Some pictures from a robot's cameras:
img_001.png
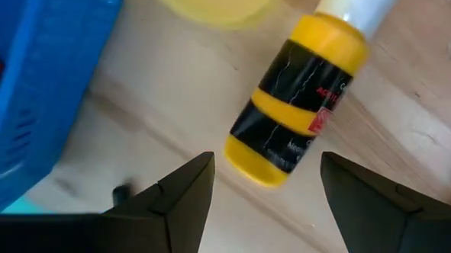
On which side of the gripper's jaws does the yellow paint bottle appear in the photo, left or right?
Right.
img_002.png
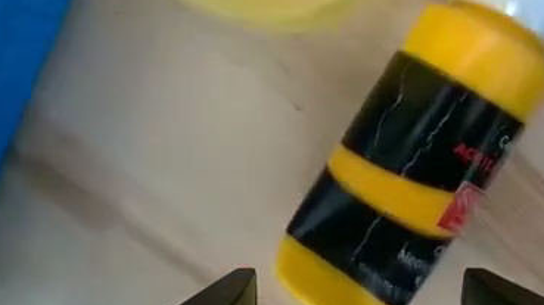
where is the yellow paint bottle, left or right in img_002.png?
Right.
